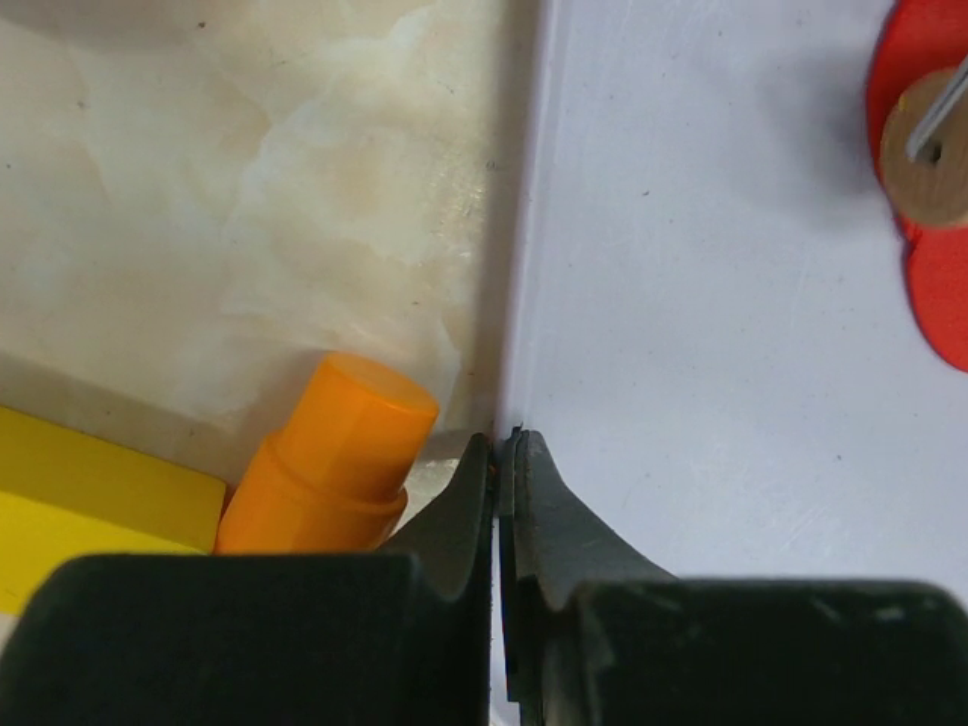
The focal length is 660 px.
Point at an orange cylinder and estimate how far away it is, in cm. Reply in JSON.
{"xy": [318, 499], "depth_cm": 11.8}
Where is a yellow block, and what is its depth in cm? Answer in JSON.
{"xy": [11, 495], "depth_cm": 10.7}
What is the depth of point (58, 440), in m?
0.123
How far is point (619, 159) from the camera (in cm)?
13.7
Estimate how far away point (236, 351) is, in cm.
13.2
